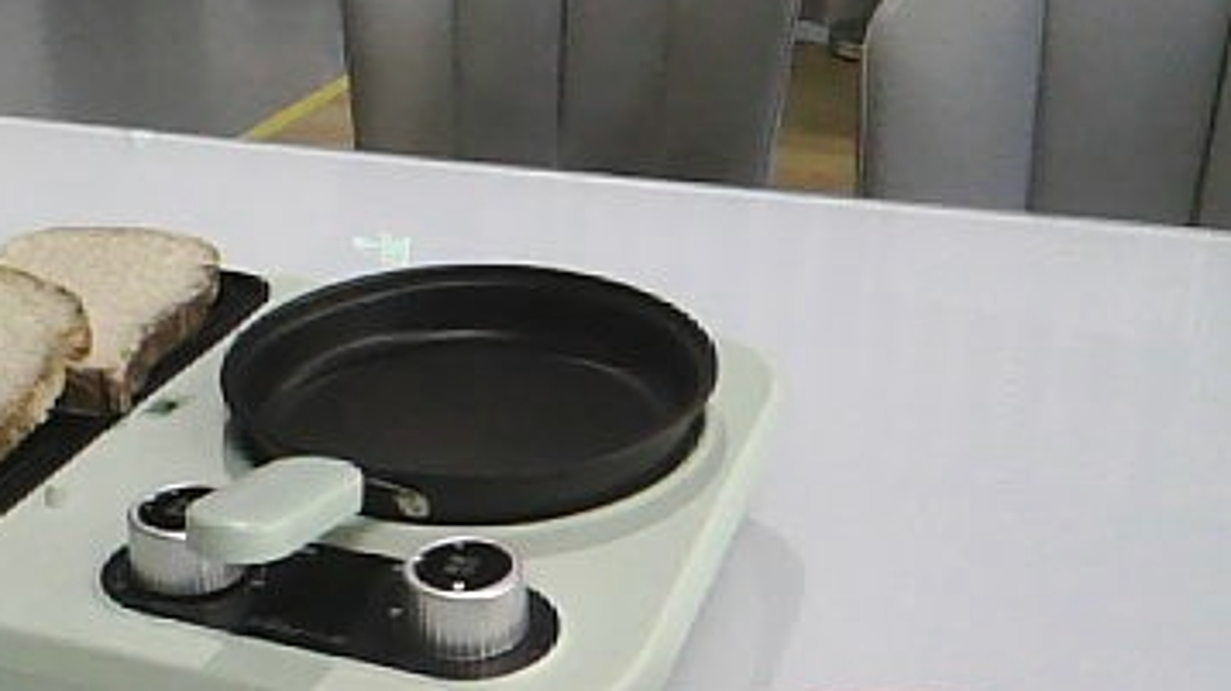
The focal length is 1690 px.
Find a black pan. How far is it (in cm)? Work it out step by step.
Position in the image: (493, 397)
Endpoints: (225, 393), (710, 393)
Span in the image = 710 − 225 = 485 px
True span ≈ 15.6 cm
Depth = focal length × true span / span in the image = 1690 × 15.6 / 485 = 54.4 cm
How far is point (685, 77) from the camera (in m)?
1.785
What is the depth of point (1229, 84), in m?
1.246
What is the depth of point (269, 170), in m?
0.994
